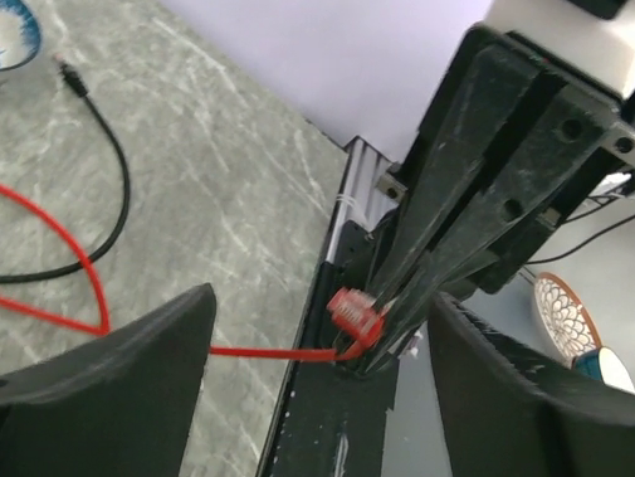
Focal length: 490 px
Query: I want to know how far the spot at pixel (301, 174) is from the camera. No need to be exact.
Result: Around 63cm.
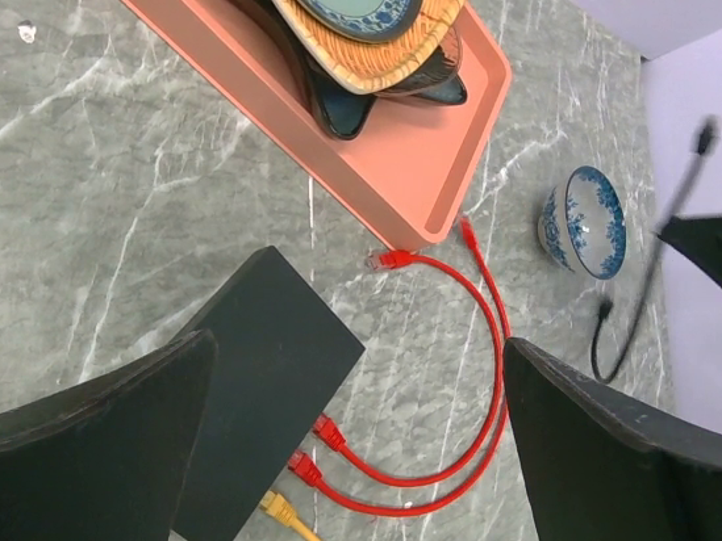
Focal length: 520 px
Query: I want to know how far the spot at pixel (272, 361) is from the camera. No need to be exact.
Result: Around 32cm.
